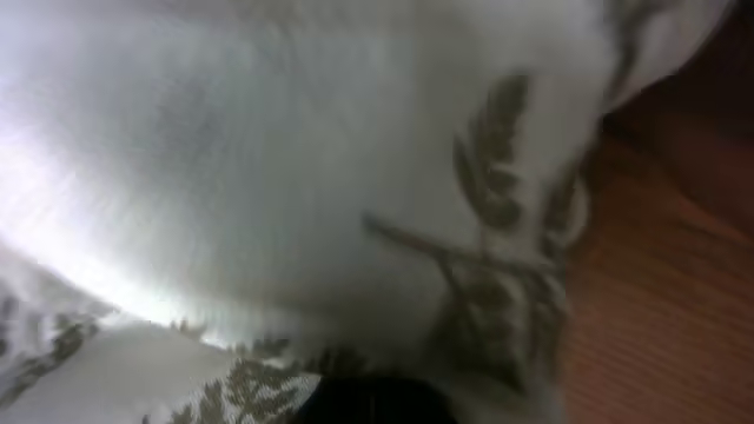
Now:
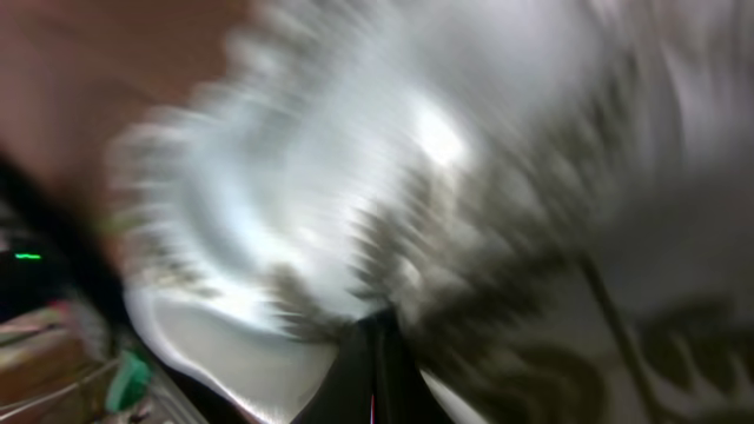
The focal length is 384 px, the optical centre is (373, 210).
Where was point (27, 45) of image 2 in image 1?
out of view
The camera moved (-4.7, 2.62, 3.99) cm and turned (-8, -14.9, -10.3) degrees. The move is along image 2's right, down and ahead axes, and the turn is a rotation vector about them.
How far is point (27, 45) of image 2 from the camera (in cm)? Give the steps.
Same point in image 1: out of view, so can't triangulate
Estimated depth ≈ 27.9 cm
